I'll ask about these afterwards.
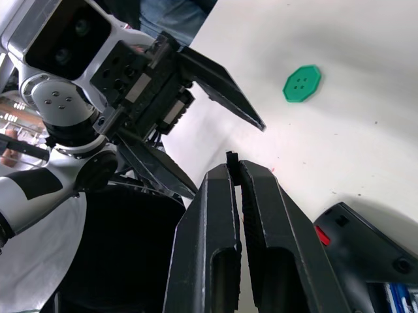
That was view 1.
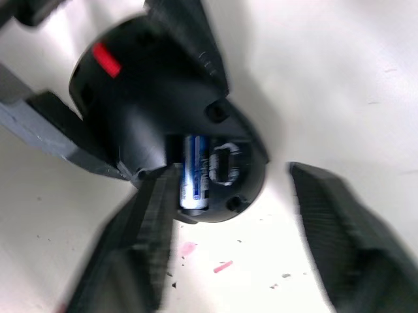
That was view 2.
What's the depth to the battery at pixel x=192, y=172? Approximately 11.2 cm.
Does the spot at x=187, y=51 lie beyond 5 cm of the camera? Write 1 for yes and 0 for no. 1
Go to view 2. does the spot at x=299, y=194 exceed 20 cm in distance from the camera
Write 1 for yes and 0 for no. 0
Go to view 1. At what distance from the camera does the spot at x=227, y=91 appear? About 14.5 cm from the camera.
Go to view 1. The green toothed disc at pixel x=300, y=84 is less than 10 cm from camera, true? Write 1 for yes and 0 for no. 0
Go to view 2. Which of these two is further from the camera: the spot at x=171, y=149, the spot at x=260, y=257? The spot at x=260, y=257 is more distant.
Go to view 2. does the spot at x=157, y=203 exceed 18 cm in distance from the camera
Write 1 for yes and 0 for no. 0
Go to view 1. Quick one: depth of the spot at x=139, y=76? 15.0 cm from the camera.
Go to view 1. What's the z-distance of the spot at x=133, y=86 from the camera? 15.0 cm from the camera.
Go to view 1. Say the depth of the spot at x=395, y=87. 20.8 cm.
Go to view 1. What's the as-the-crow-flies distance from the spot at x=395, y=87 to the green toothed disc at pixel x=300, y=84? Roughly 9.6 cm.
